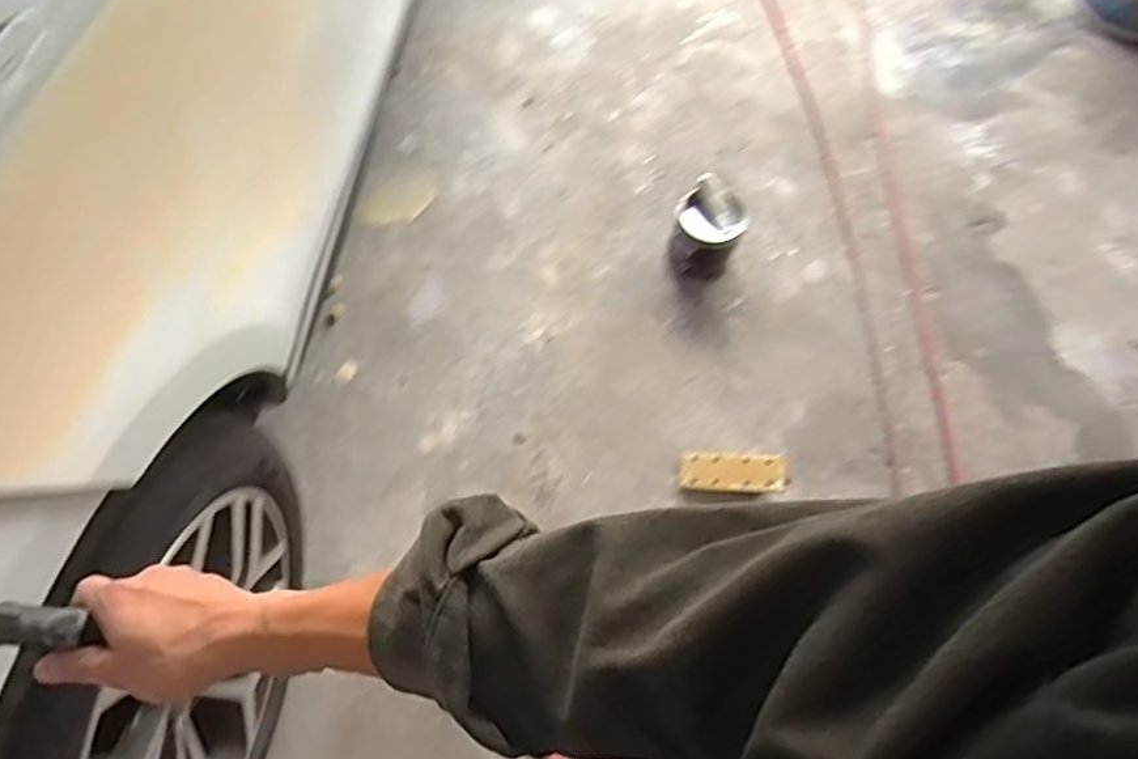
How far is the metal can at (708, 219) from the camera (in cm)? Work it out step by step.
Edge pixels: (728, 184), (677, 273)
Physical size ≈ 23.0 cm
Apparent size = √((728 − 677)² + (273 − 184)²) = 103 px
Focal length ≈ 750 px
Distance from the camera = focal length × physical size ÷ apparent size = 750 × 23.0 ÷ 103 = 167.5 cm
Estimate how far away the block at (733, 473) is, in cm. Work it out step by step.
Edge pixels: (679, 472), (787, 474)
Physical size ≈ 21.3 cm
Apparent size = √((787 − 679)² + (474 − 472)²) = 108 px
Distance from the camera = focal length × physical size ÷ apparent size = 750 × 21.3 ÷ 108 = 147.9 cm
